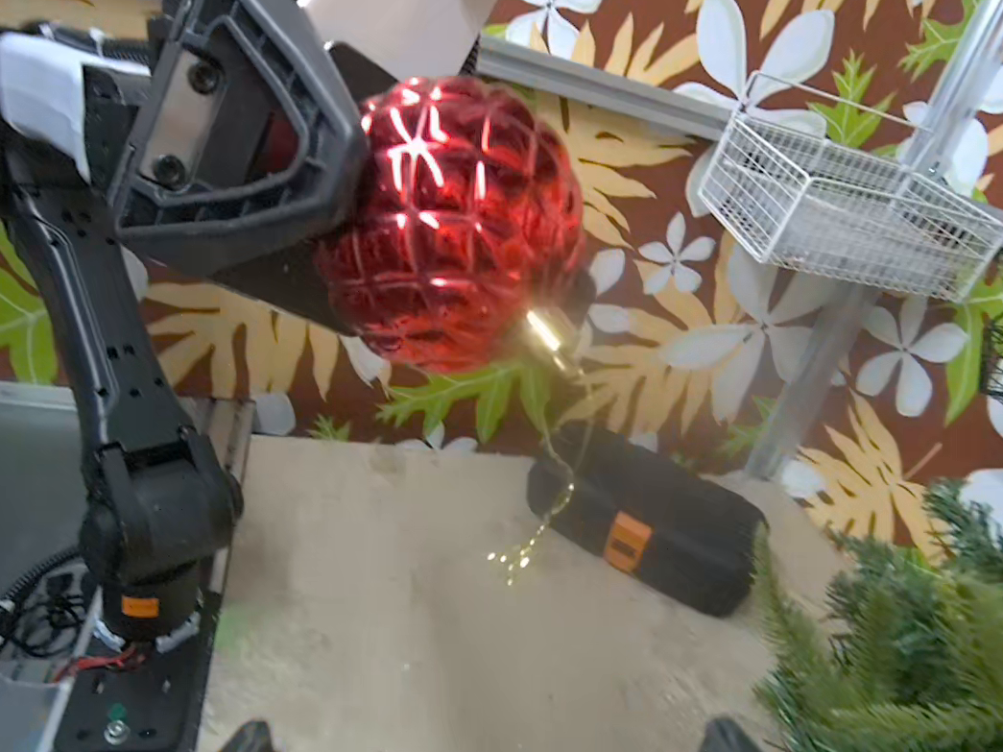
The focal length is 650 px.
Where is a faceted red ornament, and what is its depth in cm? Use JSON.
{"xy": [454, 253], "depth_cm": 11.2}
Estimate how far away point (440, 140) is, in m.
0.11
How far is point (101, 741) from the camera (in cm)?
40.4
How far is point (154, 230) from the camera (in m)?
0.14
